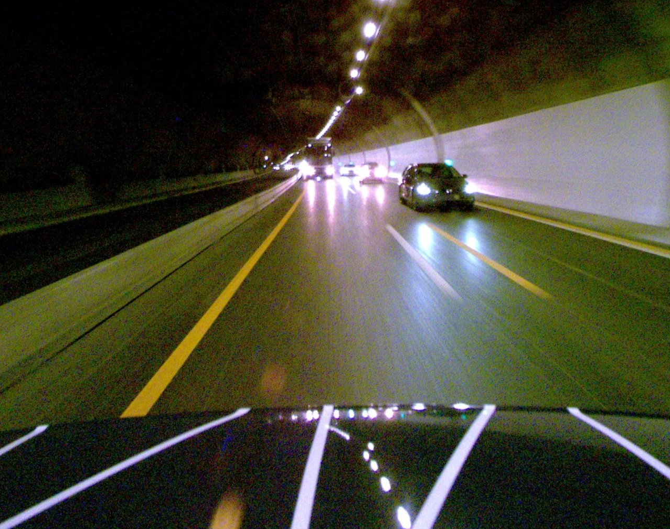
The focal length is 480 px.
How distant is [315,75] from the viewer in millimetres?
33652

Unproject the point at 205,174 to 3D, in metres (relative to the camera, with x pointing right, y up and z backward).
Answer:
(-10.56, 7.29, -38.23)

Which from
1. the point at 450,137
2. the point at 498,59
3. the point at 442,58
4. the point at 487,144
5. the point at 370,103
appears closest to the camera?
the point at 498,59

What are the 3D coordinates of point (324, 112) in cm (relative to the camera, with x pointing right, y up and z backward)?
(-137, 1925, -5842)

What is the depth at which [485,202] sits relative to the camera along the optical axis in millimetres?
16844

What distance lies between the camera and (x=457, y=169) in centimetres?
2512

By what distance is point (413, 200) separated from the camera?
15.8 metres

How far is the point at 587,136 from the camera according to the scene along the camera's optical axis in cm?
1247

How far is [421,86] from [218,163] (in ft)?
83.2

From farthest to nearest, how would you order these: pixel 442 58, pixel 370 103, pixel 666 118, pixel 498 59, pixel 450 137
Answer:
pixel 370 103
pixel 450 137
pixel 442 58
pixel 498 59
pixel 666 118

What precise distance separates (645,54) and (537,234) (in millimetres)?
4182

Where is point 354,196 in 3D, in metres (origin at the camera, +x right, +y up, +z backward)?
(0.91, 3.18, -22.05)

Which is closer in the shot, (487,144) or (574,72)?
(574,72)

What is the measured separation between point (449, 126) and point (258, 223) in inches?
589

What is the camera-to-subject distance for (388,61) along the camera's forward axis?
23.2 metres

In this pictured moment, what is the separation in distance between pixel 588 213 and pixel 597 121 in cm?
238

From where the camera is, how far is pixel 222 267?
798 cm

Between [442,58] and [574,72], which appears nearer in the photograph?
[574,72]

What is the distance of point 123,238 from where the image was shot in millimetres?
11461

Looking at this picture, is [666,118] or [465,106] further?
[465,106]

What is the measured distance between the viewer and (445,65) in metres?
18.6

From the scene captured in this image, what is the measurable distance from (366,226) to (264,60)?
19255mm

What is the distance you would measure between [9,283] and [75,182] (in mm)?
12397
